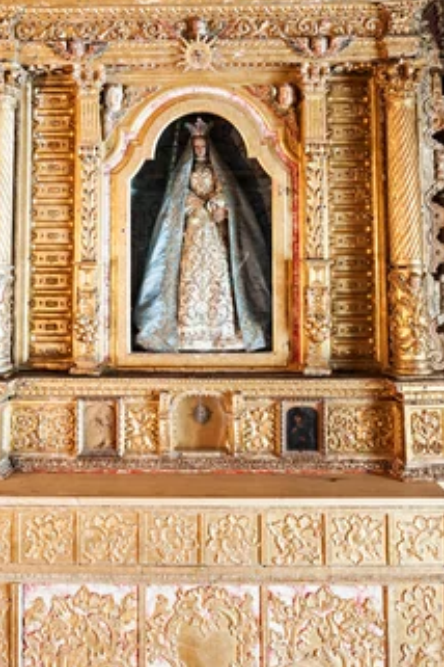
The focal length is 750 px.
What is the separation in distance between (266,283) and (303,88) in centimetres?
127

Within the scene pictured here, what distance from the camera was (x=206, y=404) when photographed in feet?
15.8

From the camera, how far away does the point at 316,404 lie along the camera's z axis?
4686mm

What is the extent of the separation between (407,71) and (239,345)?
200 centimetres

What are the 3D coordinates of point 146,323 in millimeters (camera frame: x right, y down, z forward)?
(-487, -75, 4813)

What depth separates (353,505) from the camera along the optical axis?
4.05 meters

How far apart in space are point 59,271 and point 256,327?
1.33 m

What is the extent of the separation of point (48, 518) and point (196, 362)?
129 centimetres

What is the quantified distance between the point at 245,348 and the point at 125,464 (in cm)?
102

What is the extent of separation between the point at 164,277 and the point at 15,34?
5.98 ft

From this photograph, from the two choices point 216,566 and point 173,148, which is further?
point 173,148

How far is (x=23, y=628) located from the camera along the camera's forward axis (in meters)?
4.01

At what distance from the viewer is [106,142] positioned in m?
4.73

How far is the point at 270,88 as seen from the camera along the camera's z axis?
4.73 meters

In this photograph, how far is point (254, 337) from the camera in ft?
15.8

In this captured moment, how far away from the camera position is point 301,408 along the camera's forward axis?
15.4 ft

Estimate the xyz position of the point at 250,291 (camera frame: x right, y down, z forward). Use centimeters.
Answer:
(18, -28, 485)

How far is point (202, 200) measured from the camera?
4.84 metres

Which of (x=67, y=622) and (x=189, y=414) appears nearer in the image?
(x=67, y=622)

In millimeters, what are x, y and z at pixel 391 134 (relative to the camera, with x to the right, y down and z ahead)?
(1048, -1232, 4530)
